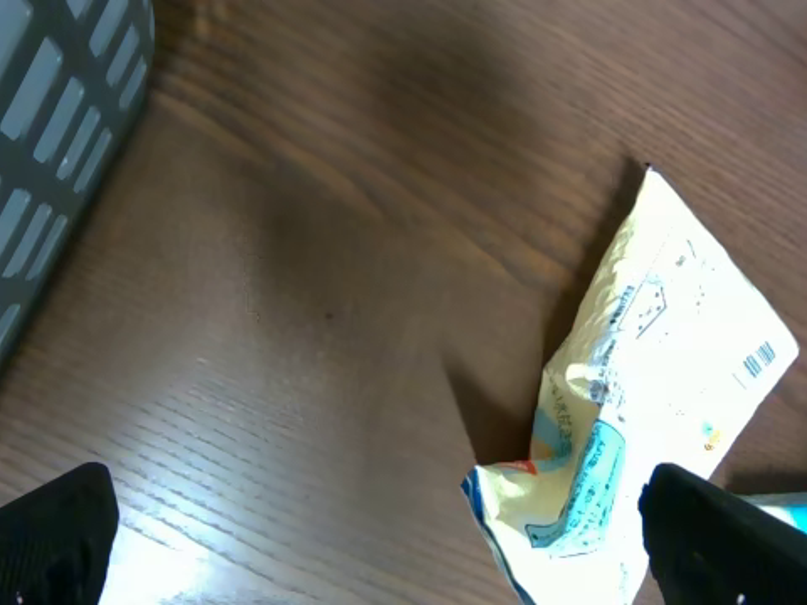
Sideways move to line up with the small barcode at (762,360), please. (Unit: cm) 19.1 cm to the right
